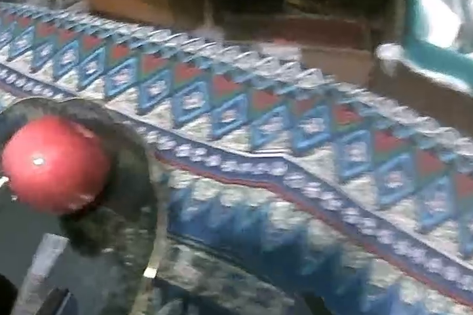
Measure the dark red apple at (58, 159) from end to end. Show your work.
Real size ≈ 6.6 cm
Opposite edges: (28, 203), (83, 126)
Size in the image = √((83 − 28)² + (203 − 126)²) = 95 px
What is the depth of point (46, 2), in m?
0.818
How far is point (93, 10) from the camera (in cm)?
91.7
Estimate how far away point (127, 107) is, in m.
0.339
